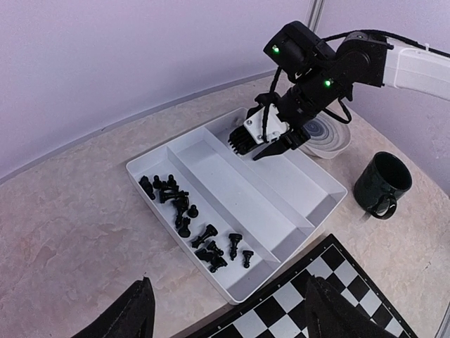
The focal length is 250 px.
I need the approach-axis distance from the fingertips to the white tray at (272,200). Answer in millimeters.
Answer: 268 mm
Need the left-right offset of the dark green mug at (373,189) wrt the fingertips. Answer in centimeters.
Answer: Right 25 cm
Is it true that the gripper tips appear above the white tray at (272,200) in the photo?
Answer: No
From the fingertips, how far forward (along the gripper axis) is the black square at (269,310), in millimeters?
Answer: 107 mm
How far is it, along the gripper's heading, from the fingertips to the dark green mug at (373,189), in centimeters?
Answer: 26 cm
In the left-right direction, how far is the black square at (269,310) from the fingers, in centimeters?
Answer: Right 5 cm
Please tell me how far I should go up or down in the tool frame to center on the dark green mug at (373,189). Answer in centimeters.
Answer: Down 11 cm
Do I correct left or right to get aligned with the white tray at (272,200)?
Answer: Right
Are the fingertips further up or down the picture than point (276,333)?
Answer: Up
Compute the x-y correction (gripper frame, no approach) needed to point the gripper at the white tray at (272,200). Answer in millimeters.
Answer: Right 75 mm, down 130 mm
